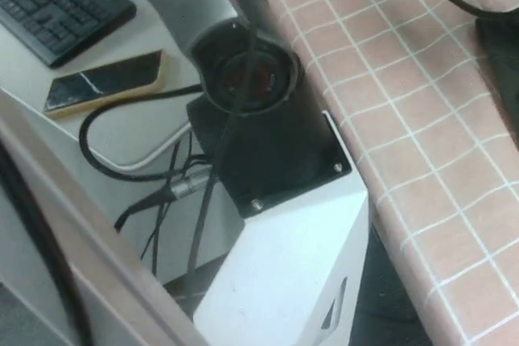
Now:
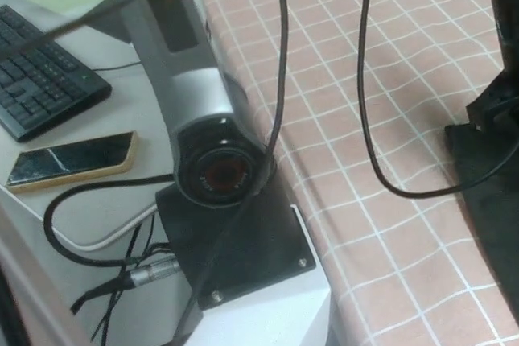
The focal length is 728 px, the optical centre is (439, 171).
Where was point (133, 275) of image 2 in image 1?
[174, 188]
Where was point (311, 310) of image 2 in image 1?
[351, 214]
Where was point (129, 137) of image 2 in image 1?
[158, 55]
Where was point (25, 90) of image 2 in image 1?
[51, 16]
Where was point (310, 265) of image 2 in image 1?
[346, 170]
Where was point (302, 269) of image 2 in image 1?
[339, 173]
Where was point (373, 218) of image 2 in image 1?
[406, 119]
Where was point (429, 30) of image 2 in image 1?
out of view
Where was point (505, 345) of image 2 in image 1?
out of view
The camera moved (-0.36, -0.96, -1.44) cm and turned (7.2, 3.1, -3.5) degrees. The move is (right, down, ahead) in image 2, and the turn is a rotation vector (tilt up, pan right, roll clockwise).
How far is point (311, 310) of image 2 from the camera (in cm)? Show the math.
Match in image 1: (351, 214)
Lens distortion: small
Without the rotation = (351, 214) rotated by (-7.2, -3.1, 3.5) degrees = (304, 301)
Parallax in y = 301 - 310 = -9 px, too small to triangulate
Depth: about 56.1 cm
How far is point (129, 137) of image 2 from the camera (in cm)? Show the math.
Match in image 1: (158, 55)
Lens distortion: small
Without the rotation = (158, 55) rotated by (-7.2, -3.1, 3.5) degrees = (121, 128)
Parallax in y = 128 - 137 = -9 px, too small to triangulate
Depth: about 87.6 cm
